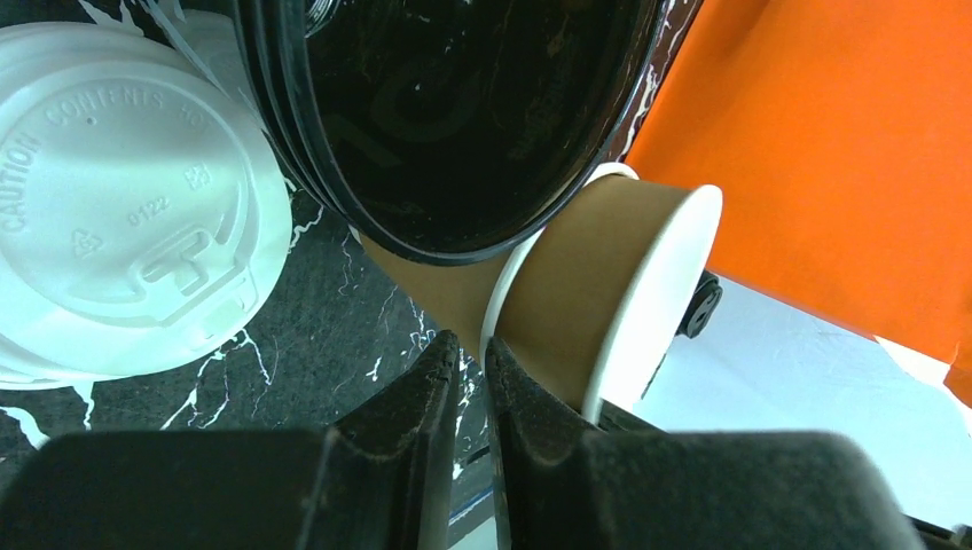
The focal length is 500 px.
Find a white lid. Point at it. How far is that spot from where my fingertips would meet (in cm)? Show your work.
Where the fingertips would meet: pixel (469, 338), depth ≈ 14.9 cm
White lid: pixel (147, 205), depth ≈ 12.4 cm
Forward = object depth − fingertip depth = 12.4 − 14.9 = -2.5 cm
Right of the fingertips ≈ -8.1 cm
Down from the fingertips ≈ -3.6 cm
Total distance = √(forward² + right² + down²) = √((-2.5)² + (-8.1)² + (-3.6)²) = 9.2 cm
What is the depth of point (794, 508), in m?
0.030
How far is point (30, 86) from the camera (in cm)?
9.9
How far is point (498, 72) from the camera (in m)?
0.126
